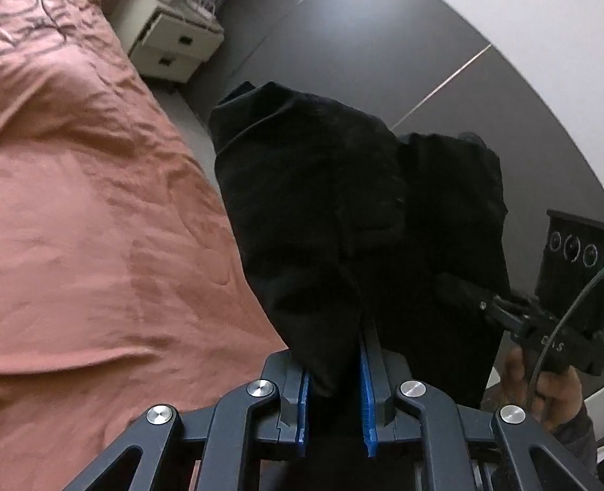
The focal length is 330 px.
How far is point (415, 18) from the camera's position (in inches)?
36.48

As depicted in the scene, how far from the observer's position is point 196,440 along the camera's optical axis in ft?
0.21

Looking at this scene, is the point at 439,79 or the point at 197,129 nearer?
the point at 439,79

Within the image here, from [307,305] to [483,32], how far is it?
1.22 meters

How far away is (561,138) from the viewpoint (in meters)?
0.81

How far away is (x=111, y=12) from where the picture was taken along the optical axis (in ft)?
3.16

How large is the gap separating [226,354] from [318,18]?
4.119 feet

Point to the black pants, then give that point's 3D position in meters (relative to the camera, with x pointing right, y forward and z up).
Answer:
(330,211), at (0.009, 0.103, 0.011)

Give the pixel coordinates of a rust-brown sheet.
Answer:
(37, 216)

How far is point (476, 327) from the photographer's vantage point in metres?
0.14

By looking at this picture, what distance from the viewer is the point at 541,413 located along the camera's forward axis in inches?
5.11

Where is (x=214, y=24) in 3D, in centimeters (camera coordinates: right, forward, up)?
(-41.2, 118.8, 97.1)

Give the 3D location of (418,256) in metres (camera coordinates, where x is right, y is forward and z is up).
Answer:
(0.046, 0.126, -0.005)

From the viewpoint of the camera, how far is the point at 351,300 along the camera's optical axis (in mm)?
102

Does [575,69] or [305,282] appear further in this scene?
[575,69]

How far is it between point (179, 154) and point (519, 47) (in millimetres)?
1114

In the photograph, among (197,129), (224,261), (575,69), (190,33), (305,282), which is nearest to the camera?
(305,282)

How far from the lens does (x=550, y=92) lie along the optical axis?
2.566 ft

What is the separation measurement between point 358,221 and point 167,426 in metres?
0.08
